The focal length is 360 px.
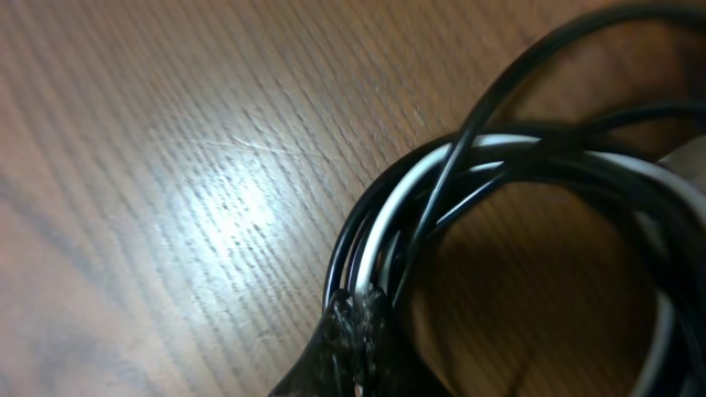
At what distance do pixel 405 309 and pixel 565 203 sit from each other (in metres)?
0.056

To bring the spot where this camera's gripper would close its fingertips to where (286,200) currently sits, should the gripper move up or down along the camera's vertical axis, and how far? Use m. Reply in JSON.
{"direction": "up", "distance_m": 0.034}

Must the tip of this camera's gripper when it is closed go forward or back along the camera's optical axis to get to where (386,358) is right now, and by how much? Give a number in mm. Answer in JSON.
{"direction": "back", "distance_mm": 33}

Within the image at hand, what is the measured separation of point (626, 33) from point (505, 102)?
0.034 meters

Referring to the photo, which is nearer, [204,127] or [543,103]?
[543,103]

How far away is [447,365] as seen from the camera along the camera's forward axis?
11.4cm

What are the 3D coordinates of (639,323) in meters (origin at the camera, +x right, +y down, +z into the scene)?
(0.083, 0.036, 0.102)

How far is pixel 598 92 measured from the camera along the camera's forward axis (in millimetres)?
97

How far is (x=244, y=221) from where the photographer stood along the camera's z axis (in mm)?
122

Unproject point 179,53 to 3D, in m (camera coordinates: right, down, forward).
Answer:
(-0.057, -0.048, 0.118)

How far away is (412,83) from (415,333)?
7.8 centimetres

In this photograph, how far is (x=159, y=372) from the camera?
137mm

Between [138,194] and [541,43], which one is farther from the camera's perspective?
[138,194]

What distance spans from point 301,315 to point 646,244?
10.3 centimetres

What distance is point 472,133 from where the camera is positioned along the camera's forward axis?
94mm

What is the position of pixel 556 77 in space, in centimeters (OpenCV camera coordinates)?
(5.7, -3.3, 9.9)

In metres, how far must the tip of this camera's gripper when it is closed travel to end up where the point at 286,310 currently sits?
0.036

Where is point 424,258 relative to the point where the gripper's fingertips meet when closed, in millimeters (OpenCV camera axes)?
(23, -16, 14)

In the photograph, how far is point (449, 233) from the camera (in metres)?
0.107

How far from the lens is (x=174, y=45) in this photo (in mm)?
118

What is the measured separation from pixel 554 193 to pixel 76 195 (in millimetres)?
164

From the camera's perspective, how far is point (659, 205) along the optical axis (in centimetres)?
8.6

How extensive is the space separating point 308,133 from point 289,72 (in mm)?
20

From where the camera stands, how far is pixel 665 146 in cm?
9.4
